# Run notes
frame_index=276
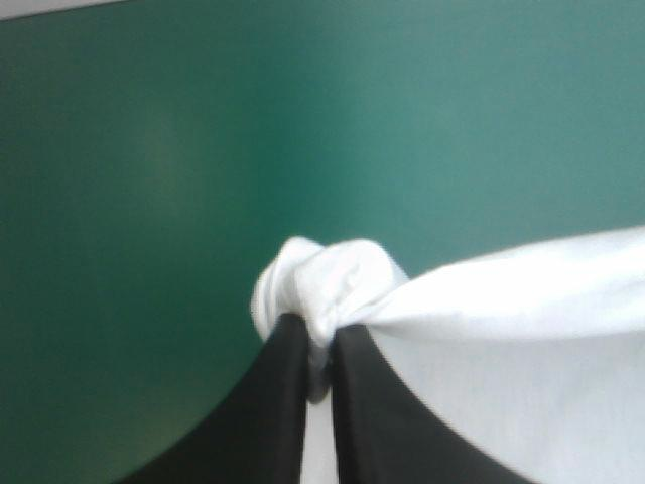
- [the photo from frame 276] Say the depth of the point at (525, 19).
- 30.9cm
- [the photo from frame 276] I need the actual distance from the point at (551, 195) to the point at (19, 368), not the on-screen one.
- 30.1cm
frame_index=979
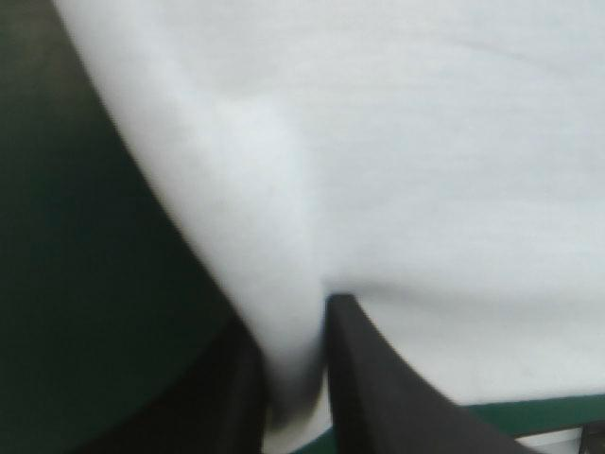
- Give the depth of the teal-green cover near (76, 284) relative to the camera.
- 10.2cm
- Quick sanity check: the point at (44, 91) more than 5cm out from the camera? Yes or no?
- yes
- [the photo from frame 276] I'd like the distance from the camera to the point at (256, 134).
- 30.1cm
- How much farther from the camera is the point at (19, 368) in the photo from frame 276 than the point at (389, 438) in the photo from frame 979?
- 20.8cm
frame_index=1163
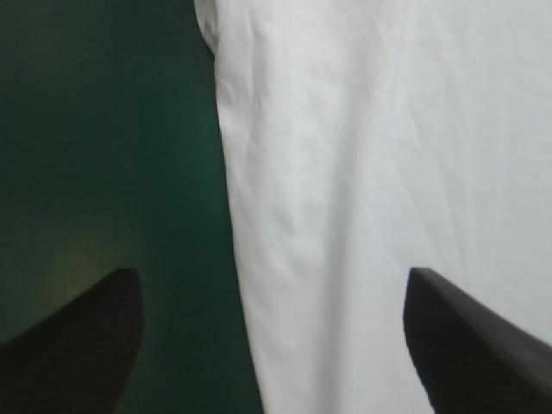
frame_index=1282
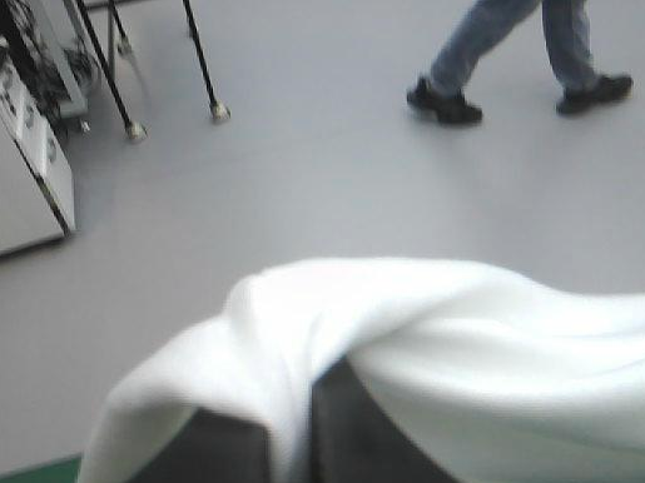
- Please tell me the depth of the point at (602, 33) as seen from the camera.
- 258.5cm
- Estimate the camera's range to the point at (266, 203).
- 200.3cm
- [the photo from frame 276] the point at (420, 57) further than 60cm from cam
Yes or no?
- no
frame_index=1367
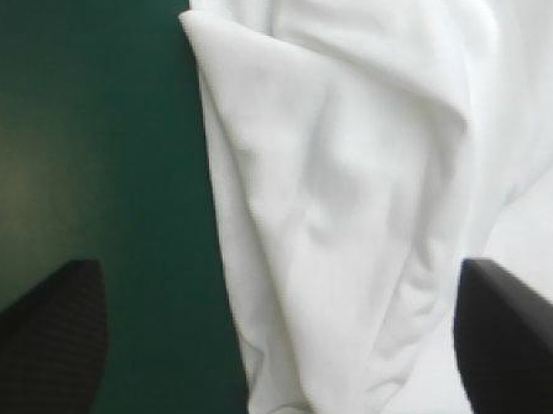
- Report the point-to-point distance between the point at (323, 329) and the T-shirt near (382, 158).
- 7.2cm
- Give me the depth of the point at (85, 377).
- 11.3cm
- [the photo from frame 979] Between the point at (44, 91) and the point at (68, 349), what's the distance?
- 6.2cm
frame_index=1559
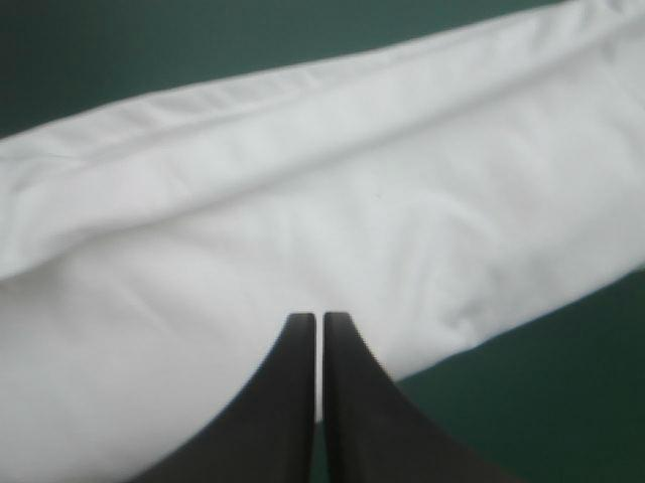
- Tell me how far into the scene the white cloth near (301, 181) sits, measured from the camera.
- 25.6cm
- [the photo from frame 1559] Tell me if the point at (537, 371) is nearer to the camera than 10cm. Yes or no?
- no
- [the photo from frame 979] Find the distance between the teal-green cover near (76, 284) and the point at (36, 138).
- 3.4cm
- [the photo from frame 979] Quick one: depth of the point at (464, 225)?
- 11.6cm
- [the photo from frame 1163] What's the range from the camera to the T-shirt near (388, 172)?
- 24.1cm
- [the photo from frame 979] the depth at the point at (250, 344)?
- 9.0cm
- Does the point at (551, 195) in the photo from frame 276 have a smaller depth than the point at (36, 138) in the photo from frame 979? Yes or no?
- no
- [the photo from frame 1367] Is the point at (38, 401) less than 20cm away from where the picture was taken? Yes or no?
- yes
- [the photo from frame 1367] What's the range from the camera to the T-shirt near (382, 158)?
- 25.1cm
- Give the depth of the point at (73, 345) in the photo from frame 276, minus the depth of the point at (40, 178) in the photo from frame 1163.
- 4.3cm
